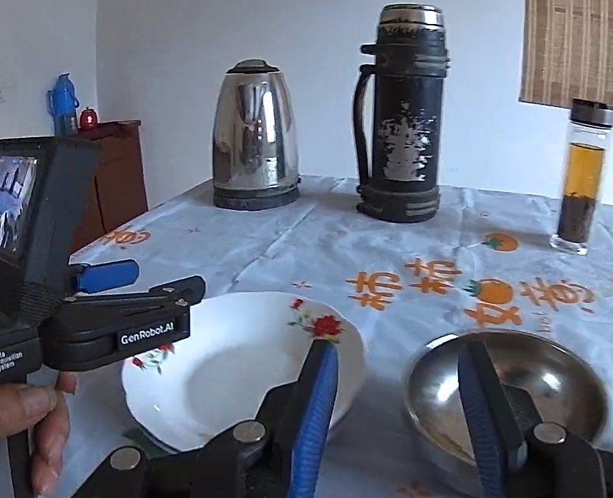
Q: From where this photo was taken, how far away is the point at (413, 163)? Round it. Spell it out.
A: Fifty-nine centimetres.
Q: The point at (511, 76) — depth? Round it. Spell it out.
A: One hundred fifty-five centimetres.
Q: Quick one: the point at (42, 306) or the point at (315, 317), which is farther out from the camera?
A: The point at (315, 317).
